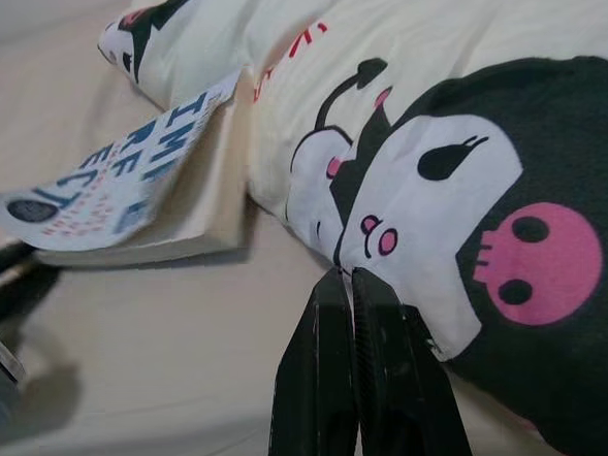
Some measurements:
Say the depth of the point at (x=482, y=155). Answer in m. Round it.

0.14 m.

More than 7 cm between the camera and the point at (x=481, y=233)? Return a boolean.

True

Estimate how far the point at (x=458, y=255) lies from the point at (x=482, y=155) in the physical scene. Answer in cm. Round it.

3 cm.

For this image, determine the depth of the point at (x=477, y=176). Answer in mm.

136 mm.

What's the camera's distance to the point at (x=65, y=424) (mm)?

226 mm.

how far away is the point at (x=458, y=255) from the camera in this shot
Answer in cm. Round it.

13 cm.

